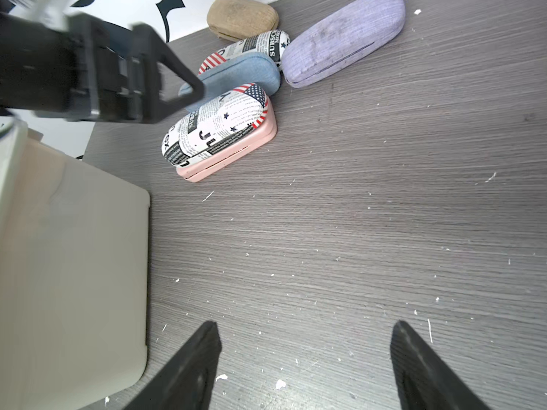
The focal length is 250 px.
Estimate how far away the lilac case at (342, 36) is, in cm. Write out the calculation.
True size ≈ 6.1 cm
Edges: (330, 15), (356, 60)
Size in pixels = sqrt((356 - 330)^2 + (60 - 15)^2) = 52 px
Depth = focal length * true size / size in pixels = 250 * 6.1 / 52 = 29.3 cm
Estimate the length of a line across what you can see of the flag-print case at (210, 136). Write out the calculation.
True size ≈ 15.8 cm
Edges: (169, 161), (270, 103)
Size in pixels = sqrt((270 - 169)^2 + (161 - 103)^2) = 116 px
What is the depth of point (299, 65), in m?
0.314
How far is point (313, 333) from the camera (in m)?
0.249
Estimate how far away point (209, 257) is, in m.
0.335
